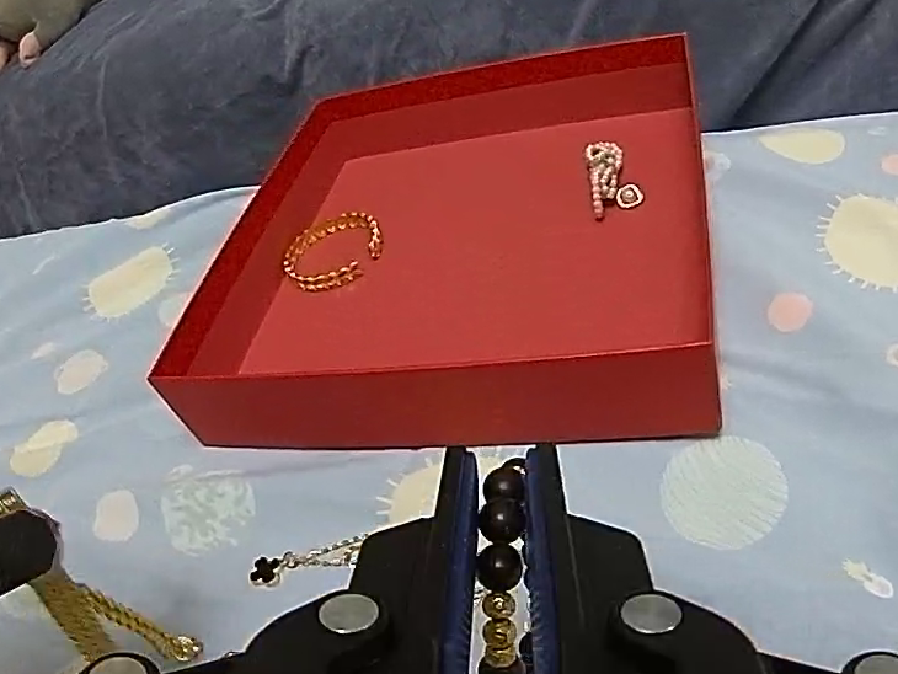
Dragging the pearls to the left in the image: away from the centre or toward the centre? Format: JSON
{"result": "toward the centre"}
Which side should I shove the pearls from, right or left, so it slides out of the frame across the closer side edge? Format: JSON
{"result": "left"}
